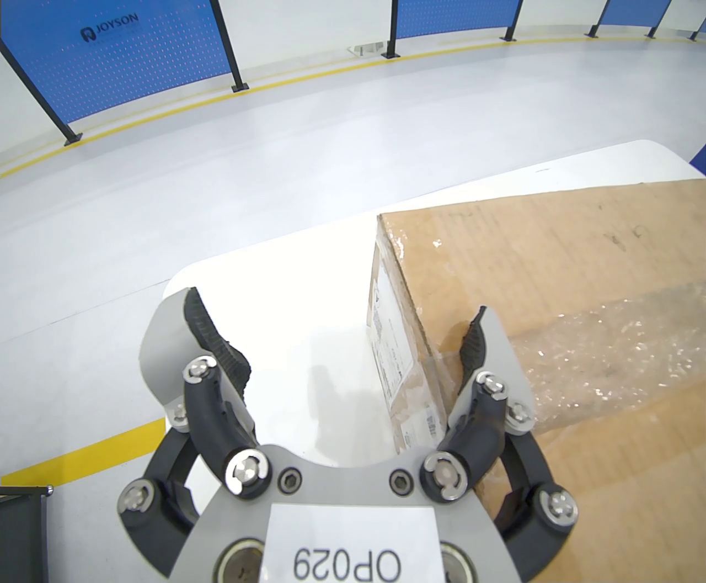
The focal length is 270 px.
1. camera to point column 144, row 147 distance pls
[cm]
176.7 cm.
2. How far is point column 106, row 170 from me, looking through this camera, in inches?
65.2 in.
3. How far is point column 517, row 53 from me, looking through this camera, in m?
2.279 m.
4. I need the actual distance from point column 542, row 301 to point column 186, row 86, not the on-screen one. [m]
2.929 m.
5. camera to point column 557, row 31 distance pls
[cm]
254.9 cm.
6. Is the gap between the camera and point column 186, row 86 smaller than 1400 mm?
No.
